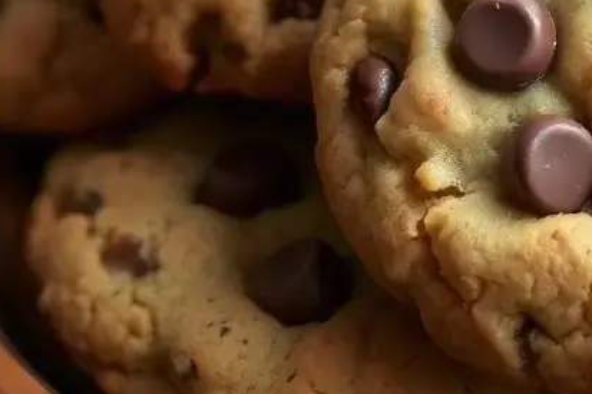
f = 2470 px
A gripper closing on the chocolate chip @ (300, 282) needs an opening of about 1.3 cm.
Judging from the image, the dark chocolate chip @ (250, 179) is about 1.4 cm long.
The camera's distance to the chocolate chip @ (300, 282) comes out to 29.8 cm.
